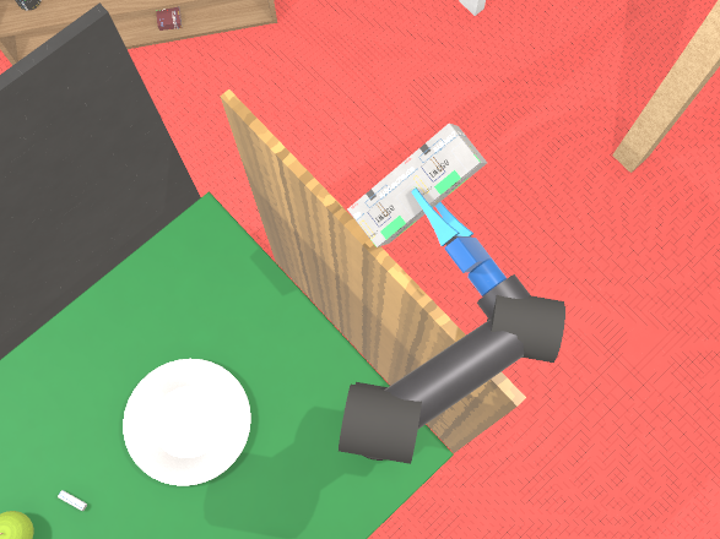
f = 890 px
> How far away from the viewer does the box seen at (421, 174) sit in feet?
4.3 feet.
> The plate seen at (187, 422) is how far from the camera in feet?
5.3 feet.
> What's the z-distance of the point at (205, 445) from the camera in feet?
5.2 feet.
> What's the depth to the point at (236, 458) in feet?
5.2 feet.
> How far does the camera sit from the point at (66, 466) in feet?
5.2 feet.
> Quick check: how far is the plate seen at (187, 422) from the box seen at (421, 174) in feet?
2.1 feet.
